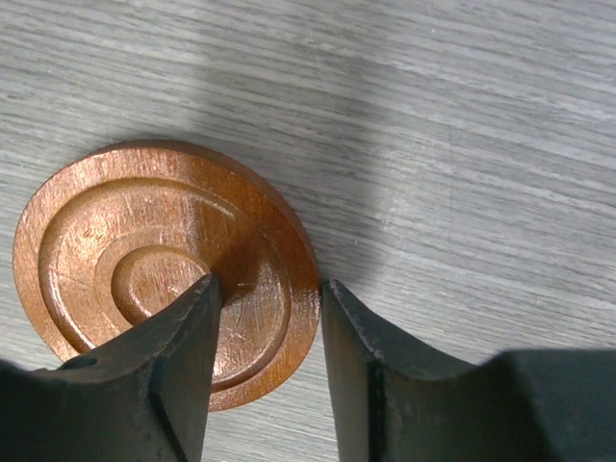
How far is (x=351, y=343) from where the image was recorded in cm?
9.5

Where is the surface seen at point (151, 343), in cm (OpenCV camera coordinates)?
(-3.3, 2.3, 8.4)

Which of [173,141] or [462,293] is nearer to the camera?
[173,141]

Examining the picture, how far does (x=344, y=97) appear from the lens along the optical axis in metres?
0.125

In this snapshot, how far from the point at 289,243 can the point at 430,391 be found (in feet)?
0.302

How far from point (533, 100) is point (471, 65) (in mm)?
21

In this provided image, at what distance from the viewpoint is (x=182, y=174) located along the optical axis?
12.8 cm

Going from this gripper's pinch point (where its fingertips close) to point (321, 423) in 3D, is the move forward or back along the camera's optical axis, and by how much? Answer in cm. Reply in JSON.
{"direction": "forward", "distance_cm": 3.3}

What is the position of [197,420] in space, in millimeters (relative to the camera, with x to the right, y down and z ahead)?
(-30, 51, 110)

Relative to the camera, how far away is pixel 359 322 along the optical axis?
99mm

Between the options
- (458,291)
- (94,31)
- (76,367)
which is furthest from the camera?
(458,291)

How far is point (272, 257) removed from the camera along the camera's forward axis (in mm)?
140

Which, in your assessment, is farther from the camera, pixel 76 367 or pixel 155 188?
pixel 155 188

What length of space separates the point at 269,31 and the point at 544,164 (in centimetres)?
9.2

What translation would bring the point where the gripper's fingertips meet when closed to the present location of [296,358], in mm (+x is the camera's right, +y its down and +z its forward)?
(10, 28, 7)

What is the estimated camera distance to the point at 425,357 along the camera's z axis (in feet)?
0.256

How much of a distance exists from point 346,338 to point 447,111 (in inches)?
2.90

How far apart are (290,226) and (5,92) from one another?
10.0cm

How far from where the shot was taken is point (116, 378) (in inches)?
2.22

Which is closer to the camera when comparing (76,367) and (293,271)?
(76,367)

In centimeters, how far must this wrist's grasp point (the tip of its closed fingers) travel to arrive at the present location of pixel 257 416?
7.1

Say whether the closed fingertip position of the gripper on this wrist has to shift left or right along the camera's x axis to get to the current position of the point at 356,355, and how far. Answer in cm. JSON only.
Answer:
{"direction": "right", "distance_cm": 2.4}

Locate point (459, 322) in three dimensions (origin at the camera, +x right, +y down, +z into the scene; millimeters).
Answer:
(56, 34, 158)

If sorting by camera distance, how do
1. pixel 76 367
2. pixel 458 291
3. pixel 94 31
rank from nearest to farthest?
pixel 76 367 < pixel 94 31 < pixel 458 291

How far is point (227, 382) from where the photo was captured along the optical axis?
16.2 centimetres

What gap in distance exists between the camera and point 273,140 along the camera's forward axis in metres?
0.131

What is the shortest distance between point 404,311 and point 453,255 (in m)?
0.028
